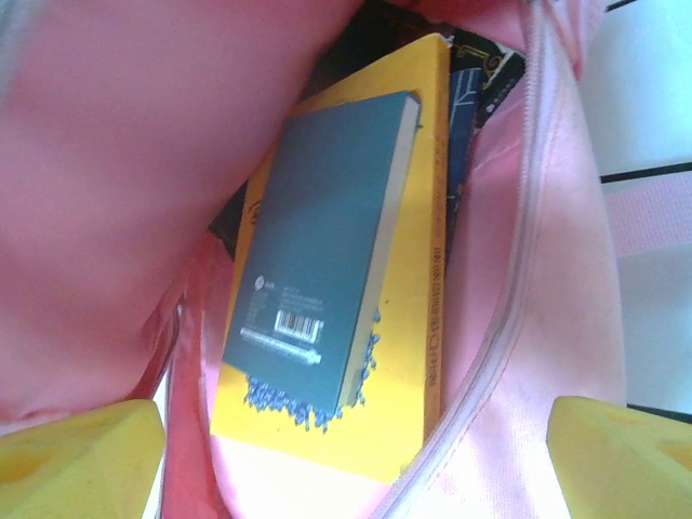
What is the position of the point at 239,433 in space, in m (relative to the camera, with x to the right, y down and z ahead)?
(-0.054, 0.085, 0.215)

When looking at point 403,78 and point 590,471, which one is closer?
point 590,471

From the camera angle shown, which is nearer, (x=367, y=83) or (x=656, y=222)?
(x=656, y=222)

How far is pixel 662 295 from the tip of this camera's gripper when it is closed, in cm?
14.5

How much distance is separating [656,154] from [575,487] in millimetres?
165

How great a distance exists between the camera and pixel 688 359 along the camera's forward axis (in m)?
0.15

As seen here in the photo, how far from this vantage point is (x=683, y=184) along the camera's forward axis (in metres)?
0.17

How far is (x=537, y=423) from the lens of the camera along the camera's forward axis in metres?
0.15

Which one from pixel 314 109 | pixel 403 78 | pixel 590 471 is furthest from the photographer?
pixel 314 109

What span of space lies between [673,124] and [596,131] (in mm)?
31

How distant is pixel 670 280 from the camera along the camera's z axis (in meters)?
0.17

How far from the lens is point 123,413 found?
3.25 inches

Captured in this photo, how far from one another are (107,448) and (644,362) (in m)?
0.18

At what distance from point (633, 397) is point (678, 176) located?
0.09m

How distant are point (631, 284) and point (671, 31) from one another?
0.403ft

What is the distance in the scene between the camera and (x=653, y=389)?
15.9 centimetres

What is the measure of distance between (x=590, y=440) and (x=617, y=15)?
0.765 feet

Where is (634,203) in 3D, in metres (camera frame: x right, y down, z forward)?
(0.126, -0.026, 0.184)

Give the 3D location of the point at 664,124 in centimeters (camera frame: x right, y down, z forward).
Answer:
(14.0, -6.1, 18.6)

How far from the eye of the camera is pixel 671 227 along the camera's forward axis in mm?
172

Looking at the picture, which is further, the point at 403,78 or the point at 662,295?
the point at 403,78

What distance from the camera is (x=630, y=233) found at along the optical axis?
18.1cm

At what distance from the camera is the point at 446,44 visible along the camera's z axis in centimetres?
19.0

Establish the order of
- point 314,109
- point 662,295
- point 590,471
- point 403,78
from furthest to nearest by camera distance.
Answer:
point 314,109
point 403,78
point 662,295
point 590,471

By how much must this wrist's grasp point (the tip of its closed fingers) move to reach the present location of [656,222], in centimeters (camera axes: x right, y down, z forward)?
(12.8, -5.2, 8.3)
